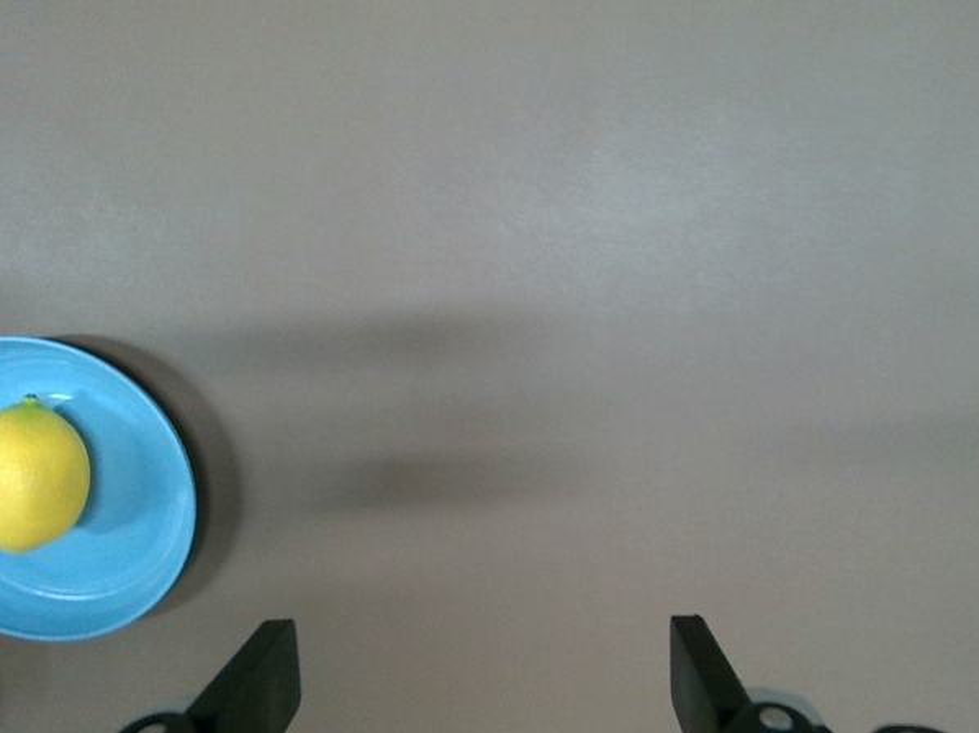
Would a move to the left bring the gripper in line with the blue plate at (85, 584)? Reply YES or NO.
YES.

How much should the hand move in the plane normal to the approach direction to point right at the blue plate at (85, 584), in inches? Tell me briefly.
It's 11.1 inches to the left and 3.8 inches down.

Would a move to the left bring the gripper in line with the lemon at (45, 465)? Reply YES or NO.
YES.

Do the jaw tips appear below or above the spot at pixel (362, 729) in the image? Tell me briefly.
The jaw tips appear above the spot at pixel (362, 729) in the image.

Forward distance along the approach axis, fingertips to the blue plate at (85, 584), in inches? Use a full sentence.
The approach depth from the fingertips to the blue plate at (85, 584) is about 9.8 inches.

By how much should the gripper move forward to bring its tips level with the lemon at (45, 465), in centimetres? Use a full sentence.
Along where the gripper points, the separation between its tips and the lemon at (45, 465) is 20.0 centimetres.

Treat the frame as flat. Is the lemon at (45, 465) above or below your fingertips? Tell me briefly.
In the frame, the lemon at (45, 465) is above the fingertips.

